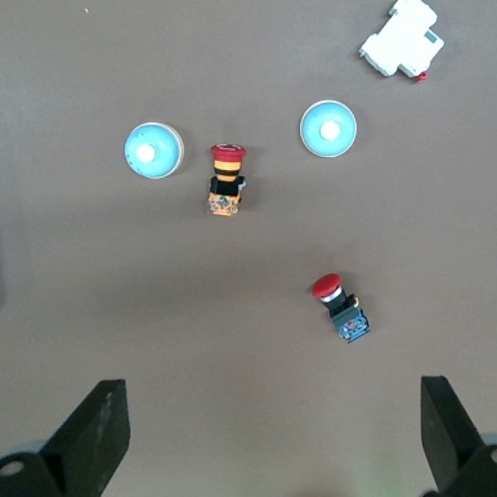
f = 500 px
the red disc at column 327, row 283 L-R distance from jaws:
Right by 3.9 cm.
the white module alignment move from the gripper's centerline:
Right by 11.7 cm, up by 18.4 cm.
the white module forward distance from tips along the gripper's axis:
37.9 cm.
